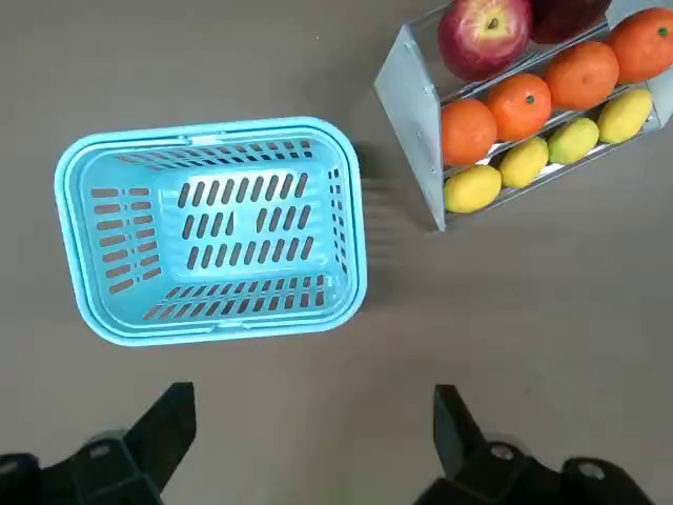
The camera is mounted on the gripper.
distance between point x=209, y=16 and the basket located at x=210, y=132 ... 25.6 cm
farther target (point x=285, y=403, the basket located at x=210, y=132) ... Point x=285, y=403
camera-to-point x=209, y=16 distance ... 56.5 cm
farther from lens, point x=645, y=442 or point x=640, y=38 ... Point x=645, y=442
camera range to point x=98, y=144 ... 42.0 cm
